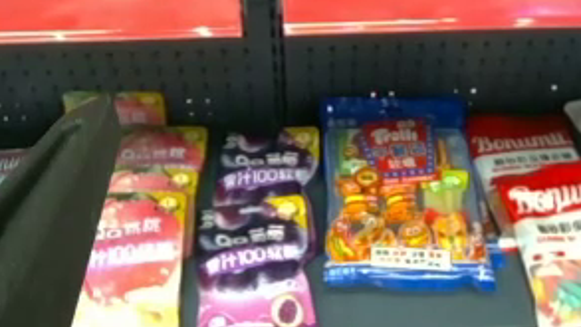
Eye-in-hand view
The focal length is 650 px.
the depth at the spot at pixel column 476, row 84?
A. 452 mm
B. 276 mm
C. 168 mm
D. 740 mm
D

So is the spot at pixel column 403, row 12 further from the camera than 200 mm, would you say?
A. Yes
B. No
A

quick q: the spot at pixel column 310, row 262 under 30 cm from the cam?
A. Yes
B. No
B

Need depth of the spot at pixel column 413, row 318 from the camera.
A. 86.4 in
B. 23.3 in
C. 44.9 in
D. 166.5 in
B

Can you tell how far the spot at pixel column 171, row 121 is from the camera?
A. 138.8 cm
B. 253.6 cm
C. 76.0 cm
C

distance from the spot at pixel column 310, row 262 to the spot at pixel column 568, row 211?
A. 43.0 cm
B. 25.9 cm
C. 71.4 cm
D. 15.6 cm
B

